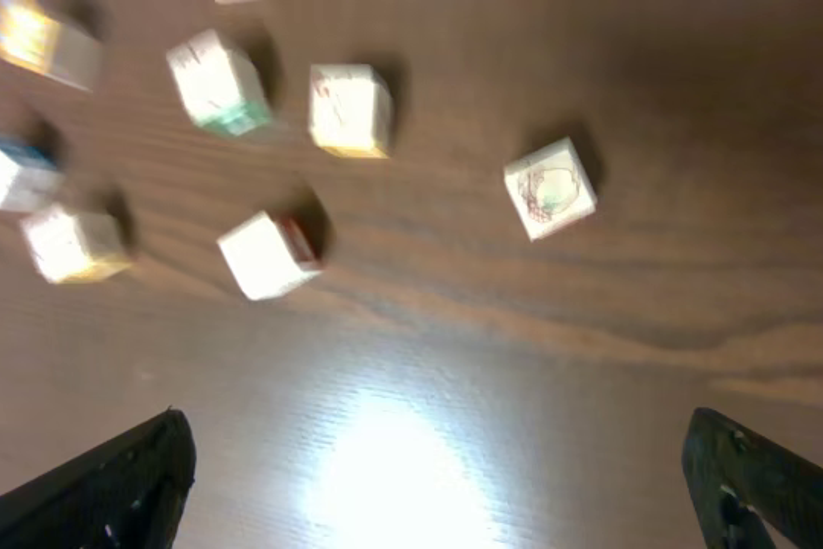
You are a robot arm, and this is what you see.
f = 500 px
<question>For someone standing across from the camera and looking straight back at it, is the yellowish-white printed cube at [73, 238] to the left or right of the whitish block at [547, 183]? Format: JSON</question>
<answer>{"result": "right"}</answer>
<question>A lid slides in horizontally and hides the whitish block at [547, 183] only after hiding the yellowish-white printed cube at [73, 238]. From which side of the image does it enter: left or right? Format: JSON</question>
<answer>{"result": "left"}</answer>
